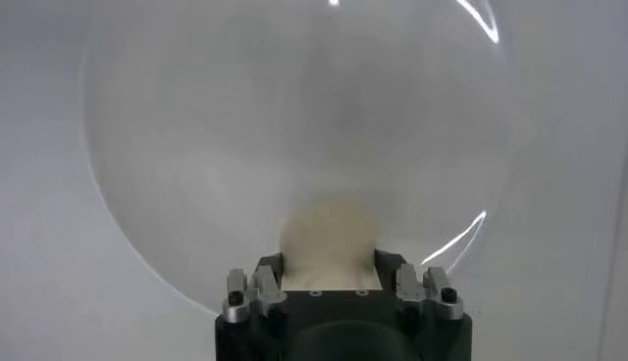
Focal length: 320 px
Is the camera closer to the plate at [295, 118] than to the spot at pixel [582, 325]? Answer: Yep
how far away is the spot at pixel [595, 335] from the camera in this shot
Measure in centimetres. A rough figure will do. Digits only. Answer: 34
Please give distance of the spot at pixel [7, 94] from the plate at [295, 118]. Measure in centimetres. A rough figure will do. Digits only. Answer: 19
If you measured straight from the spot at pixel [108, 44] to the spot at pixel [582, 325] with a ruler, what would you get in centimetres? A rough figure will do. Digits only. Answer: 49
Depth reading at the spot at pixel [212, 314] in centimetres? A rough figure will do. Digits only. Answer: 25
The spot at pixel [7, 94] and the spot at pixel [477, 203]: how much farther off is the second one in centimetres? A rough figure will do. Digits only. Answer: 6
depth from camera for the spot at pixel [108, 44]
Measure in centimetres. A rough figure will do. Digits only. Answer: 20
